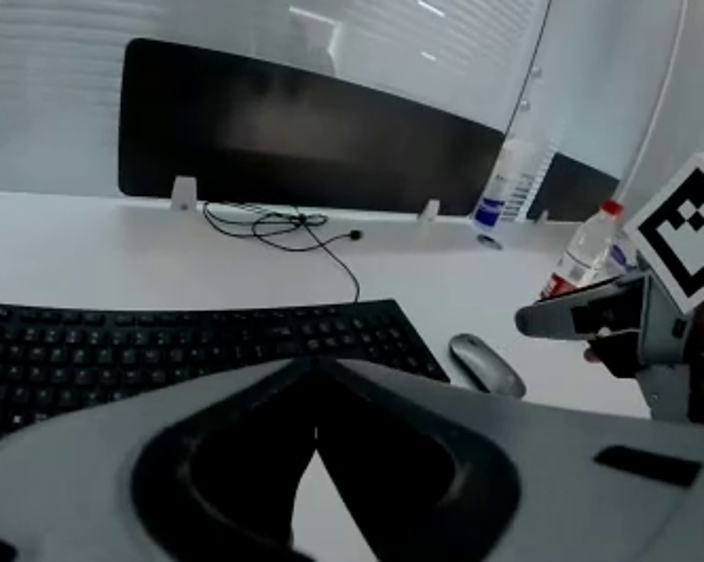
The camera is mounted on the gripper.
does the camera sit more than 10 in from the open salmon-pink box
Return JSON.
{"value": null}

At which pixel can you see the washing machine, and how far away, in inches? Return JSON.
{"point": null, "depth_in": null}

